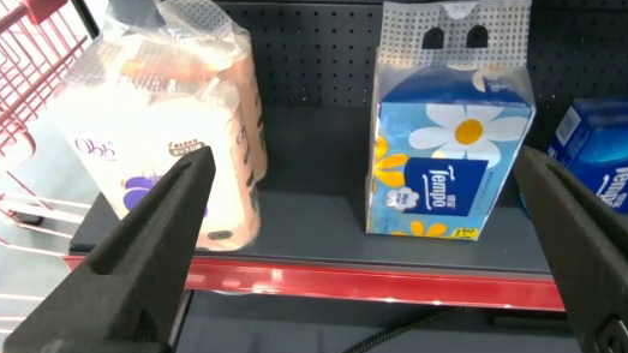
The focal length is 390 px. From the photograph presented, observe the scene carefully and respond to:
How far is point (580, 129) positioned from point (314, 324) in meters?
0.588

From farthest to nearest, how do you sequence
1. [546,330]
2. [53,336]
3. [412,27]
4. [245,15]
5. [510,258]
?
[546,330] > [245,15] > [510,258] > [412,27] > [53,336]

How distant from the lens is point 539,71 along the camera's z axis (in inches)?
22.00

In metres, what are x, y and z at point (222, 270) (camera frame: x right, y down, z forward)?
(-0.104, 0.109, 0.465)

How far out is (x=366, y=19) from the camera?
1.739ft

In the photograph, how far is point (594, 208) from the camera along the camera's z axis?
9.4cm

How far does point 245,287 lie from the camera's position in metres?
0.470

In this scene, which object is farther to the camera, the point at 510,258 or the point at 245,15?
the point at 245,15

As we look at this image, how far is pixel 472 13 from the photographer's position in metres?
0.325

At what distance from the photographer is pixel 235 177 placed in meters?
0.399

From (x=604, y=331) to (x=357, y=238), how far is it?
0.394m

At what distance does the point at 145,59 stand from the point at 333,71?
0.280 meters

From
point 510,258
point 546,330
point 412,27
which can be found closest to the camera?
point 412,27

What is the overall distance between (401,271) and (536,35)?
368mm

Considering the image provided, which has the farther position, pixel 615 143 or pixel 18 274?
pixel 18 274

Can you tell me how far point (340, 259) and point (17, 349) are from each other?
15.83 inches

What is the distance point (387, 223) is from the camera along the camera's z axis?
0.449 m

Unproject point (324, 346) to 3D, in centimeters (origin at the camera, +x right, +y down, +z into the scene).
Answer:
(2.2, 32.5, 75.9)

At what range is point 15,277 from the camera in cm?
88.3

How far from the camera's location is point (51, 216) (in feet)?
3.069

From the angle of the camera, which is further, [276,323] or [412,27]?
[276,323]

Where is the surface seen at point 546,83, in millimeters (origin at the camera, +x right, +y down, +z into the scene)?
(347, -138, 572)

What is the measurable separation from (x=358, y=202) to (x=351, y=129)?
0.139m
